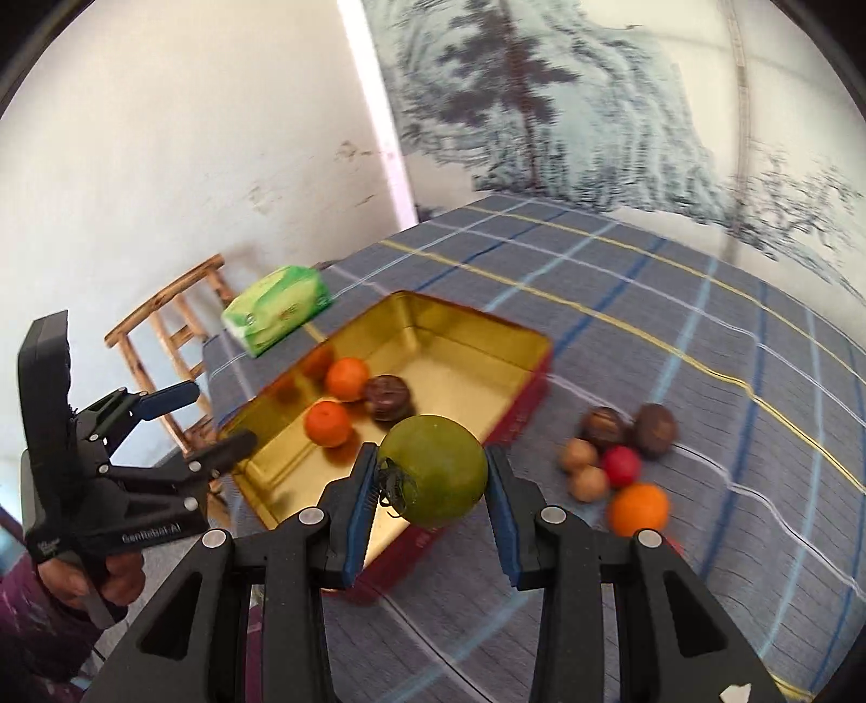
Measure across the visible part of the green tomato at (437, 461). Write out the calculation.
Actual size ≈ 3.4 cm
Endpoints: (394, 507), (468, 430)
Size in pixels = sqrt((468 - 394)^2 + (507 - 430)^2) = 107 px
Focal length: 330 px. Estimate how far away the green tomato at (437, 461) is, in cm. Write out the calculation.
Distance = focal length * actual size / size in pixels = 330 * 3.4 / 107 = 10.5 cm
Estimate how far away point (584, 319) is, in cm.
32.1
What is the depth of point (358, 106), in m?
0.841
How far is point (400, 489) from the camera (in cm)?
9.5
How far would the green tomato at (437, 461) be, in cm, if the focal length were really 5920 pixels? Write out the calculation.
Distance = focal length * actual size / size in pixels = 5920 * 3.4 / 107 = 188.1 cm
